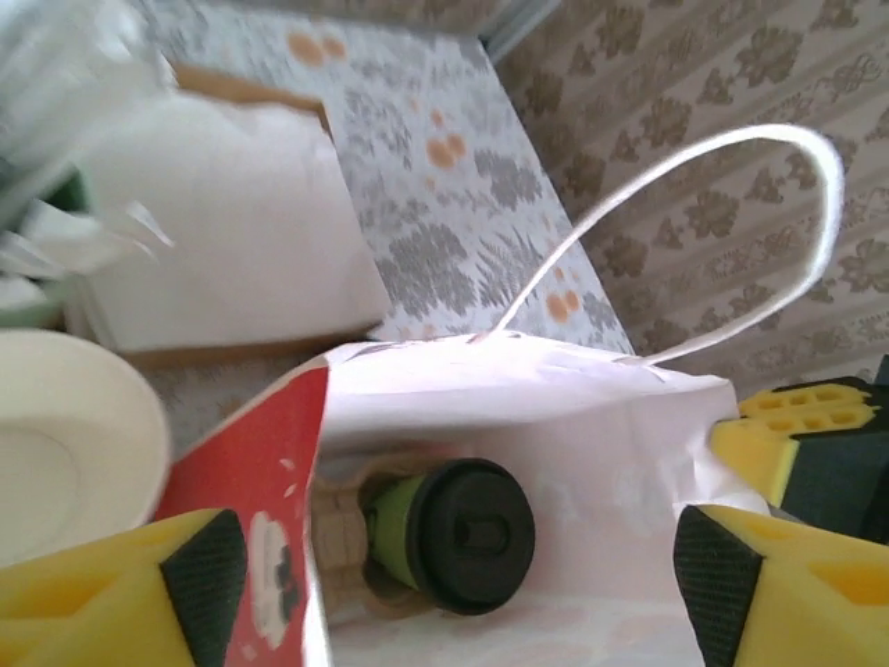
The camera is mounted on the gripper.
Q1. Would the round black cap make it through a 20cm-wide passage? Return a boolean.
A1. true

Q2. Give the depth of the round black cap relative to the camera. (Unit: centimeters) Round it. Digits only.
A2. 31

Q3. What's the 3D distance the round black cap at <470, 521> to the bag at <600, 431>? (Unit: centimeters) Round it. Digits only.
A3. 9

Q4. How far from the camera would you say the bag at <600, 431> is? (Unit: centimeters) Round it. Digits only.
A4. 30

